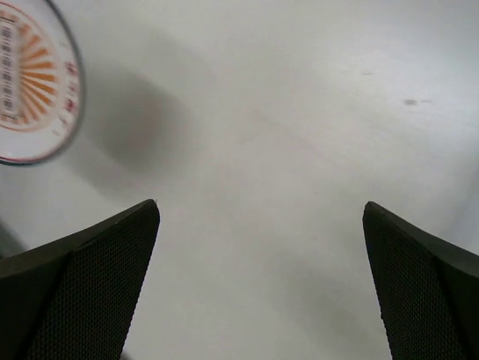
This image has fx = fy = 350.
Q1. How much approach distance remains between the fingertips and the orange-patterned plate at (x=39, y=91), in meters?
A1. 0.168 m or so.

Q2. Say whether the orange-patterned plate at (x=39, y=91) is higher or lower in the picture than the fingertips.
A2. In the picture, the orange-patterned plate at (x=39, y=91) appears higher than the fingertips.

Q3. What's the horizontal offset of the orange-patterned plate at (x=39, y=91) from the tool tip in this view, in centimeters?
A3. 20.9 cm left to line up with the orange-patterned plate at (x=39, y=91).

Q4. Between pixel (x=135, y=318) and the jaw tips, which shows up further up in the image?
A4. In the image, the jaw tips appear further up.

